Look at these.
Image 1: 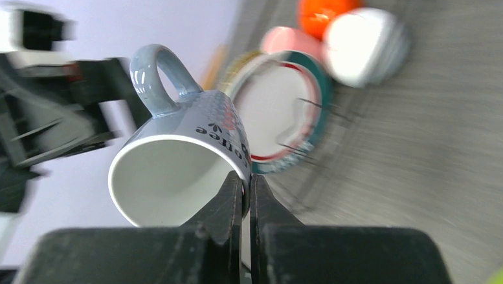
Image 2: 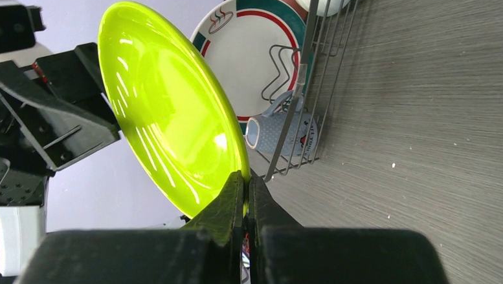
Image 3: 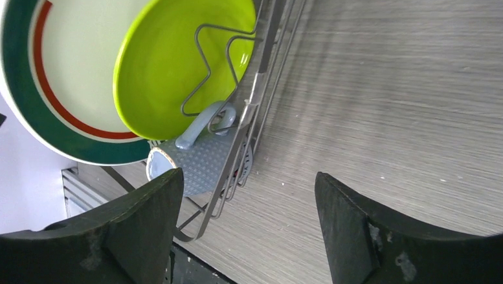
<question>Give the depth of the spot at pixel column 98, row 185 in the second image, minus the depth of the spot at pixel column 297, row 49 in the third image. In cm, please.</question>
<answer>52.4</answer>
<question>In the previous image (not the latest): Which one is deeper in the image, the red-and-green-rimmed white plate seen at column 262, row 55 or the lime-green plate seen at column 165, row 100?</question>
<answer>red-and-green-rimmed white plate</answer>
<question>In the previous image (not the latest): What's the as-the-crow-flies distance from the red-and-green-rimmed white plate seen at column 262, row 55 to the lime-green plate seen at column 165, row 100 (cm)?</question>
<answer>25.2</answer>
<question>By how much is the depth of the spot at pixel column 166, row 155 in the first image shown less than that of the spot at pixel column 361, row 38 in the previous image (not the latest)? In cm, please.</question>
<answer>21.2</answer>
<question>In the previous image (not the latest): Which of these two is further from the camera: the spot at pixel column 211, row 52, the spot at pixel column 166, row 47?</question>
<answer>spot at pixel column 211, row 52</answer>
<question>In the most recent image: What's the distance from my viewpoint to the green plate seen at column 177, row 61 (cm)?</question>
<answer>22.1</answer>
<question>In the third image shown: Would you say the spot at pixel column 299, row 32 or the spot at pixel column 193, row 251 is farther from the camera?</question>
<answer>spot at pixel column 193, row 251</answer>
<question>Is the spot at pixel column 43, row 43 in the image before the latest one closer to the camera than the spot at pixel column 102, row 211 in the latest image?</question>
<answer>no</answer>
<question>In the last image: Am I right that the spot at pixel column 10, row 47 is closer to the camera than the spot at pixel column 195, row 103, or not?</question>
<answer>yes</answer>
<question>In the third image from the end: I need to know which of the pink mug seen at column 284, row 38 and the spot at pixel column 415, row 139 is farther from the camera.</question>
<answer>pink mug seen at column 284, row 38</answer>
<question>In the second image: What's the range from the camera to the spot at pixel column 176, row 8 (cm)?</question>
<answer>80.1</answer>
